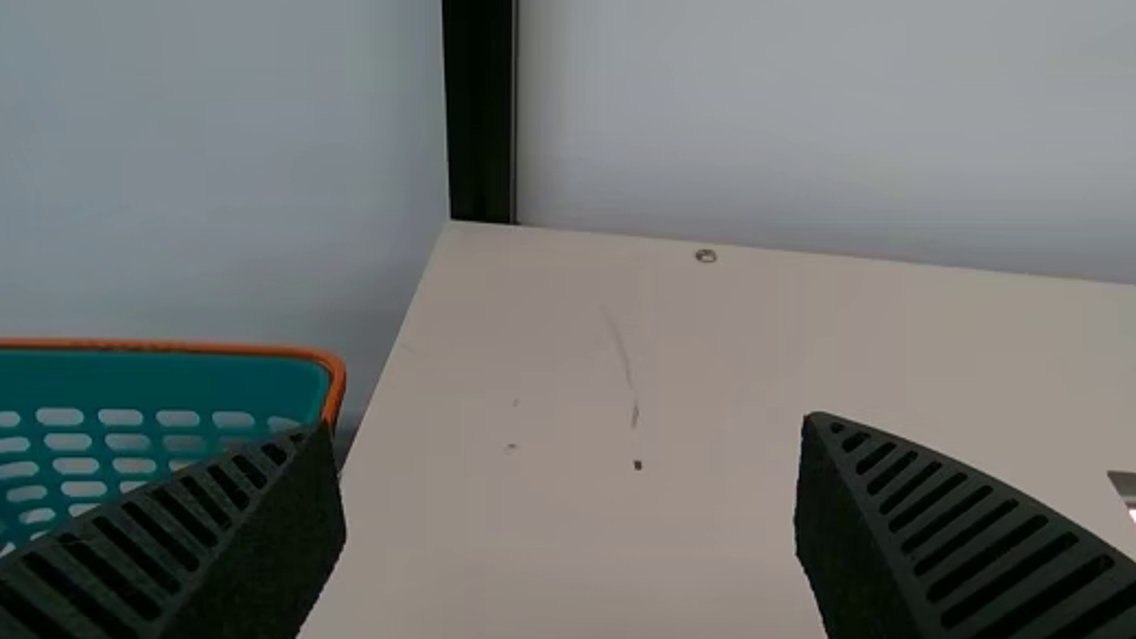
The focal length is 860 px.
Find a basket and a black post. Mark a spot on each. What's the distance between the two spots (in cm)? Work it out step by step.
Basket: pixel (145, 388), depth ≈ 51.9 cm
Black post: pixel (482, 73), depth ≈ 50.4 cm
Difference in the image plane ≈ 28.0 cm
Depth difference = 51.9 − 50.4 = 1.5 cm
Distance = √(difference in the image plane² + depth difference²) = √(28.0² + 1.5²) = 28.0 cm
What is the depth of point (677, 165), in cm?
57.6
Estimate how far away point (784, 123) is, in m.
0.56
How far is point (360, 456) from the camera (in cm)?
37.7
